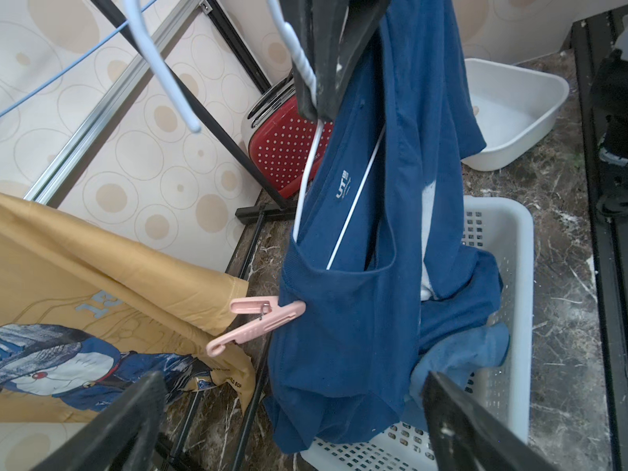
[request] Which is the closer of the two, the spot at x=88, y=103 or the spot at x=169, y=313?
[reply] The spot at x=169, y=313
[request] Which is the closer of the two, the spot at x=213, y=430 or the spot at x=334, y=290?
[reply] The spot at x=334, y=290
[request] Report the depth value at the spot at x=297, y=142. In cm, please.
[reply] 65 centimetres
[request] Need depth of the spot at x=289, y=139 from the camera. In cm, please.
[reply] 64 centimetres
[request] What's the distance to the spot at x=19, y=58 from the camera position? In cm, please.
[reply] 41 centimetres
[request] The spot at x=213, y=430 to the spot at x=19, y=58, how far? In cm, please.
[reply] 72 centimetres
